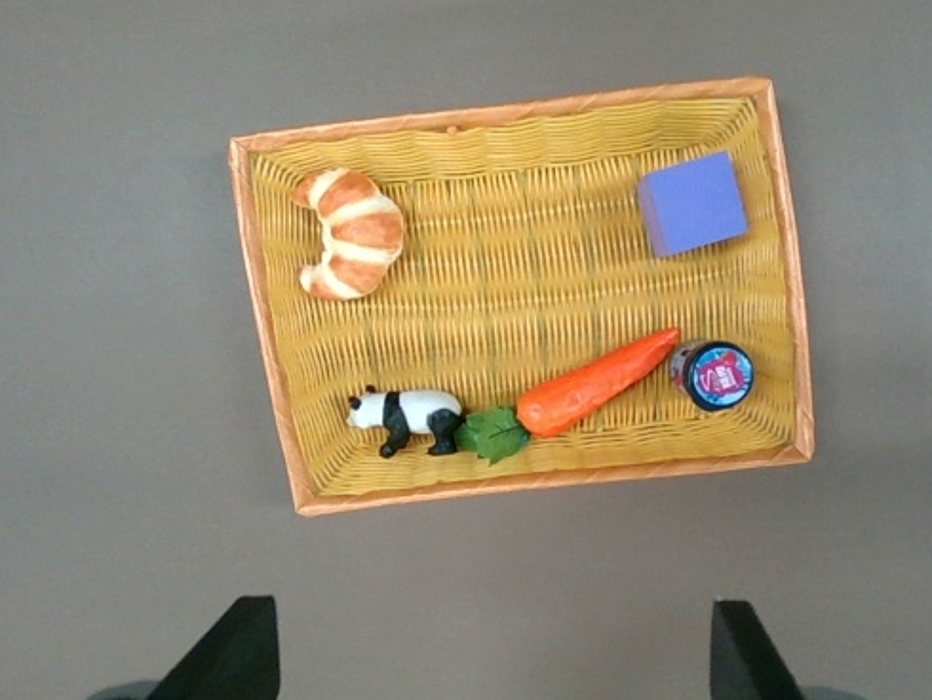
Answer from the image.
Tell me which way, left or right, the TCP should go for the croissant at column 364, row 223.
left
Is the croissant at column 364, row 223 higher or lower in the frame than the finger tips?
higher
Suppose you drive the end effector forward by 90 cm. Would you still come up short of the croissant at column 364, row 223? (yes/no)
no
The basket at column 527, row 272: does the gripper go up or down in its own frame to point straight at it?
up
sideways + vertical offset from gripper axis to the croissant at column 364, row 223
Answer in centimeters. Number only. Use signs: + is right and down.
(-12.0, -13.3)
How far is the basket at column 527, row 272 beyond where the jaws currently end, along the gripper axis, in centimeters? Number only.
43.9
